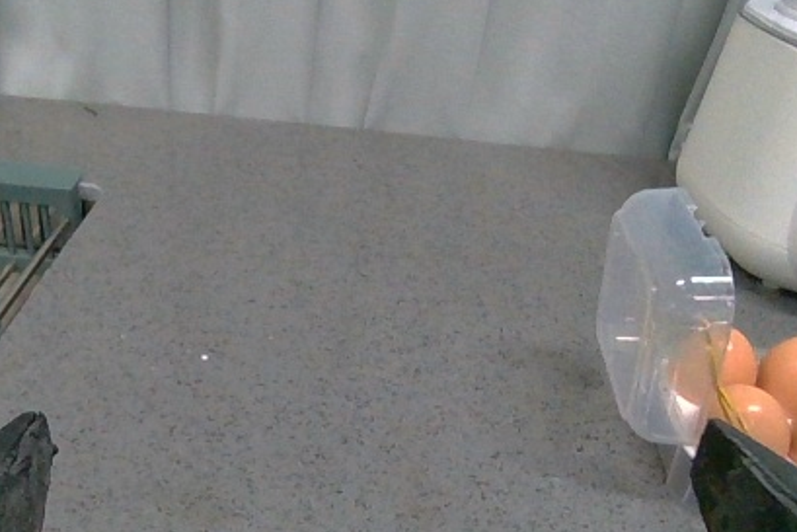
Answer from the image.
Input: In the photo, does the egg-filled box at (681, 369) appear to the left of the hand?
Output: No.
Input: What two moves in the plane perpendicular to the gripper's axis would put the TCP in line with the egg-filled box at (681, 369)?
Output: 155 mm to the right and 120 mm down.
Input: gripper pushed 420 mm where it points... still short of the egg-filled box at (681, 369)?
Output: No.
